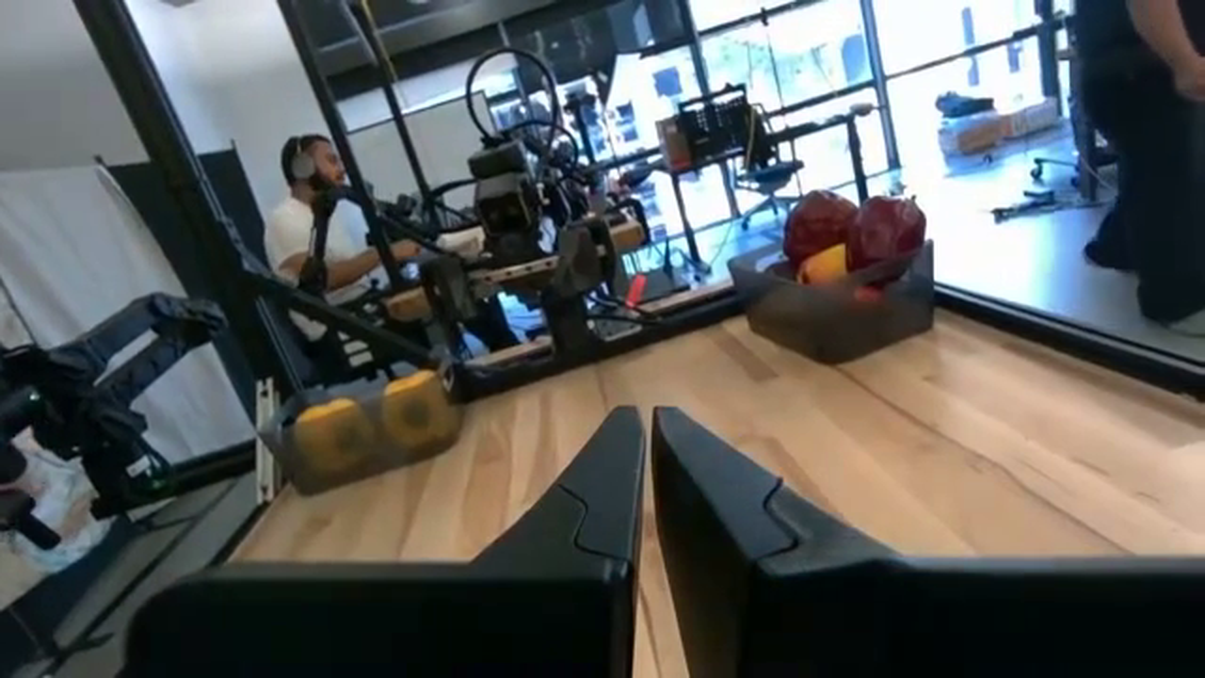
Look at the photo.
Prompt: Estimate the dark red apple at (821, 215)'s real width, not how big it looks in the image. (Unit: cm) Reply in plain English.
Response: Around 7.4 cm across.

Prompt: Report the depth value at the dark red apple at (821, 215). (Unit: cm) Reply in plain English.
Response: I'd estimate 60.7 cm.

